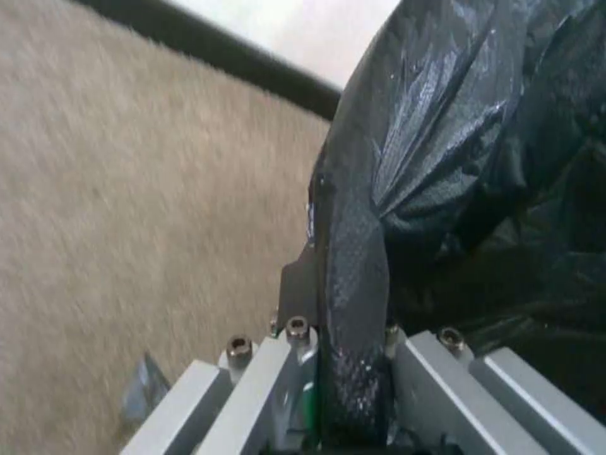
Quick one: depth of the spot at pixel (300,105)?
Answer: ~53.2 centimetres.
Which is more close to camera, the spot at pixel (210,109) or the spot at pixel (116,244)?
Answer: The spot at pixel (116,244).
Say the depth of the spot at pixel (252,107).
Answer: ~49.2 centimetres.
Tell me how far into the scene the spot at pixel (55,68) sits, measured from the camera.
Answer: ~37.5 centimetres.
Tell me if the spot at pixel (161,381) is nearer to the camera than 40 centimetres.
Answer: Yes.
